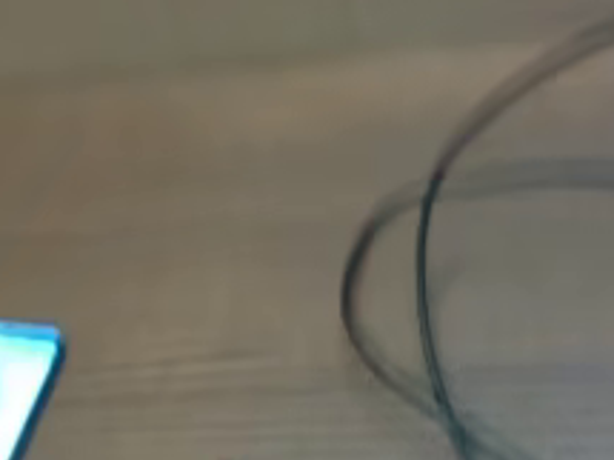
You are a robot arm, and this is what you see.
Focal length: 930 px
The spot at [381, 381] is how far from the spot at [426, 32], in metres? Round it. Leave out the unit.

0.28

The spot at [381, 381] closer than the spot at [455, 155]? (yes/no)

Yes.

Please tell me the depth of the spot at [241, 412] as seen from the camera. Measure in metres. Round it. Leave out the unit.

0.49

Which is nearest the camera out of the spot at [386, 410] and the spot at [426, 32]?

spot at [386, 410]

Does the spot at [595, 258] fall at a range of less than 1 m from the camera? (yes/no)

Yes.

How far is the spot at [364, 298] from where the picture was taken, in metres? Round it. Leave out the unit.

0.53

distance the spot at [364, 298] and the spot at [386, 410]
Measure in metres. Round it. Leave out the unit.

0.07

